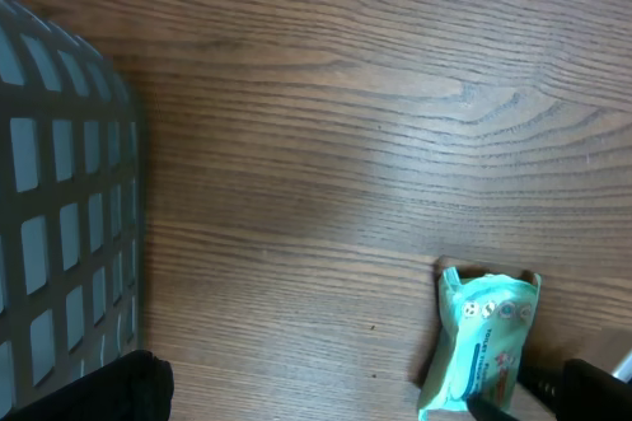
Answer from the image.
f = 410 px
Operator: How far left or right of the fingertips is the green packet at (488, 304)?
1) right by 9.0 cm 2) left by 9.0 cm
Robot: 1
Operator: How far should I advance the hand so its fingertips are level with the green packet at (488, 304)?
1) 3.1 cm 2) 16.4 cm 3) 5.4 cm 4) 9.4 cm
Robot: 2
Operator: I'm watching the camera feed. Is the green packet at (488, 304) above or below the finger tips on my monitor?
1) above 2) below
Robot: 1
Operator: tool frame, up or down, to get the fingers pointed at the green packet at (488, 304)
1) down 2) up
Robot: 1
